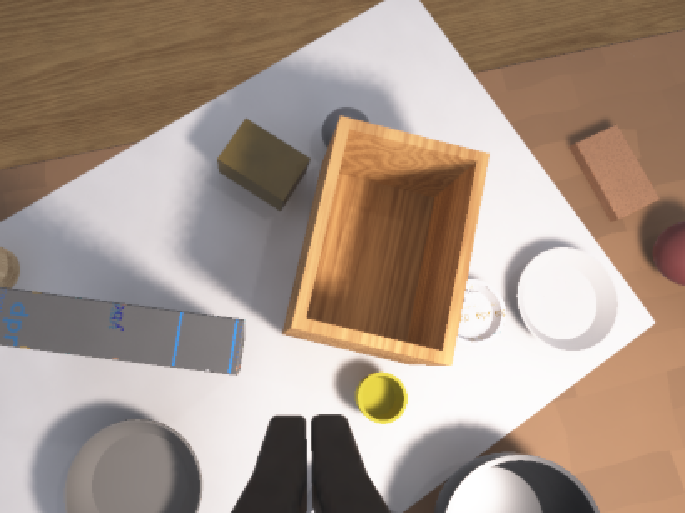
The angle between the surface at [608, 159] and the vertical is 90°.
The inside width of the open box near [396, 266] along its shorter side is 9.5cm.
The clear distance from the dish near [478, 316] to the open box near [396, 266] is 1.3cm.
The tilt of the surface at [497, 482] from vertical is 90°.
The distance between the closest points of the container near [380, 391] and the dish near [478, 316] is 6.0cm.
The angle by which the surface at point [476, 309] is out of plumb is 90°.
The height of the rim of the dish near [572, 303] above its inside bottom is 1.4cm.
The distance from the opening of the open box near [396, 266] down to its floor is 10.0cm.
